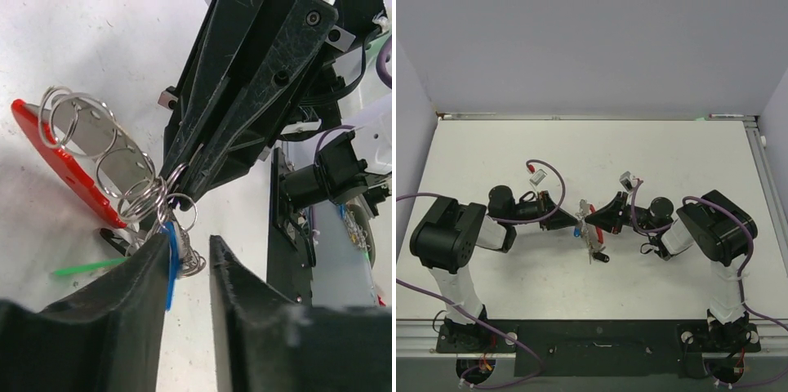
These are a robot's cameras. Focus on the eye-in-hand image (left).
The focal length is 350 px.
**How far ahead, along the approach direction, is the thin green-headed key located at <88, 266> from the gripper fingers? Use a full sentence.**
The gripper's remaining advance to be level with the thin green-headed key located at <88, 266> is 2.6 centimetres.

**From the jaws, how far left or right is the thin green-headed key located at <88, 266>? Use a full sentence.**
The off-center distance of the thin green-headed key located at <88, 266> from the gripper centerline is 6.6 centimetres left.

